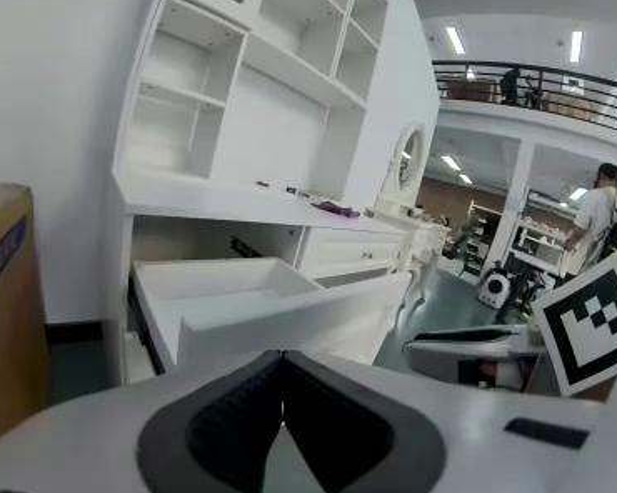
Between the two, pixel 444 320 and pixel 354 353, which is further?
pixel 444 320

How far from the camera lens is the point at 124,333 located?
361mm

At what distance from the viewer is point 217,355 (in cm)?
16.7

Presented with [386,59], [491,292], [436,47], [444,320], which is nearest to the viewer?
[386,59]

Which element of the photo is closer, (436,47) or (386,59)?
(386,59)

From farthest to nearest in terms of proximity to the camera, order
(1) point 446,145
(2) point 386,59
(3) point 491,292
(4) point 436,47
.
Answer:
(1) point 446,145 > (4) point 436,47 > (3) point 491,292 > (2) point 386,59

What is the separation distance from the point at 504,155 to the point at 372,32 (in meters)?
4.936

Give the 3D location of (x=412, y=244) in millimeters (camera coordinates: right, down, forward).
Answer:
(721, -13, 1703)

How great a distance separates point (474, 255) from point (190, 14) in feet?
18.041

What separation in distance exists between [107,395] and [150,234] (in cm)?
87.1

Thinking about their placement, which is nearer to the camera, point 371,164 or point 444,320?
point 371,164

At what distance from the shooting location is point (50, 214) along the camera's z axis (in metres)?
0.557

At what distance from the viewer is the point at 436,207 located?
6.350 metres

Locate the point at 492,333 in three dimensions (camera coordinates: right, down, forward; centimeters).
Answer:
(16.1, 7.7, 19.3)

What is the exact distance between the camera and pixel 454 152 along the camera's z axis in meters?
5.105

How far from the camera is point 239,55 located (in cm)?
61.5

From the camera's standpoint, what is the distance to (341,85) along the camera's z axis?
0.944 metres

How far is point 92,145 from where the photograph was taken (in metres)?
0.582

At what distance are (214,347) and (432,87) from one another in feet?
9.324

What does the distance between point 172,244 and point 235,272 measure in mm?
483

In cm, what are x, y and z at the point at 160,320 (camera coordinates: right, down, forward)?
(-17.8, 9.4, 27.1)

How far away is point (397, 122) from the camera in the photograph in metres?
1.808

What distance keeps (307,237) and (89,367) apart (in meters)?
0.952
